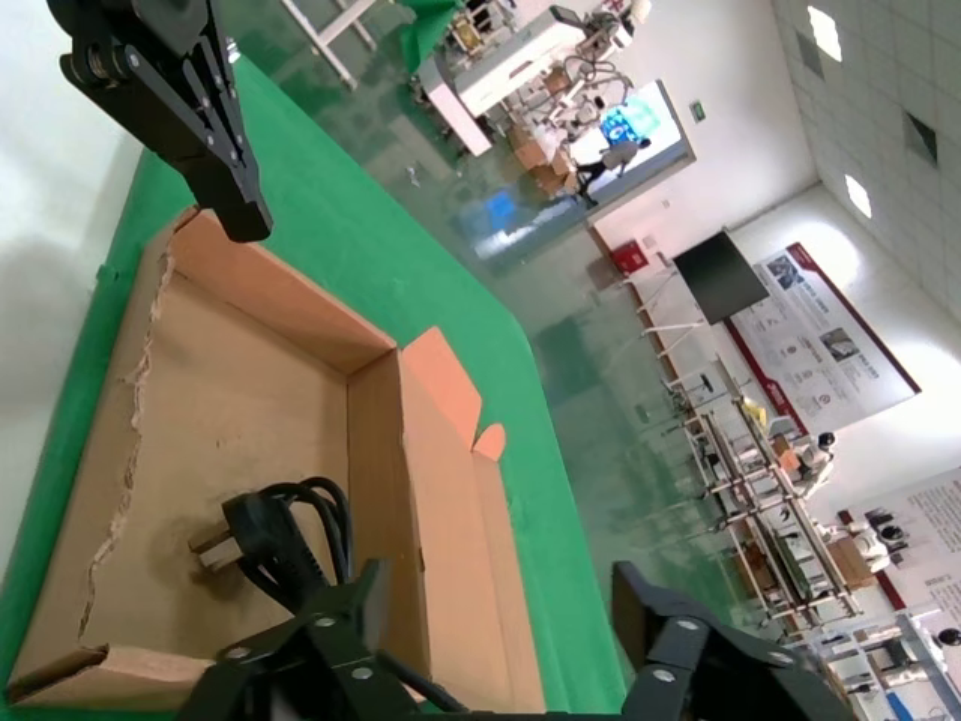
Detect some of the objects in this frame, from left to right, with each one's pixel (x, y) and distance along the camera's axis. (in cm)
- open cardboard box: [230, 373], 37.0 cm
- white machine: [553, 36], 456.4 cm
- red box: [628, 257], 694.1 cm
- black monitor: [723, 283], 634.1 cm
- metal frame rack: [756, 502], 513.5 cm
- white poster board: [817, 361], 583.5 cm

